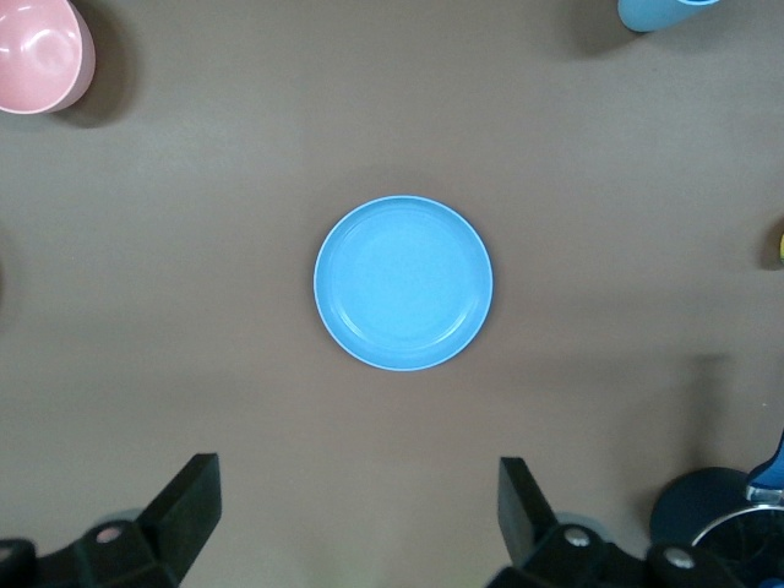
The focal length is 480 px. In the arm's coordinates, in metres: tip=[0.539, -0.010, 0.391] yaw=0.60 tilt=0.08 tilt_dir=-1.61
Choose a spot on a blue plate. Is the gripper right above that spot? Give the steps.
Blue plate: at (404, 272)
Spot straight below the gripper: (397, 288)
Gap right in the image ≈ 0.008 m
Gap up in the image ≈ 0.019 m
Image right, in the arm's axes = (cos(yaw), sin(yaw)) = (cos(0.60), sin(0.60)) = (0.825, 0.565)
Image up, in the arm's axes = (-sin(yaw), cos(yaw)) = (-0.565, 0.825)
Move = gap right × image right + gap up × image up = 0.008 × (0.825, 0.565) + 0.019 × (-0.565, 0.825) = (-0.004, 0.020) m
New position = tip + move = (0.539, -0.010) + (-0.004, 0.020) = (0.535, 0.010) m
Distance to move = √((-0.004)² + 0.020²) = 0.02040 m
Lined up (within 0.02 m)? 0.02040 ≥ 0.02, so no
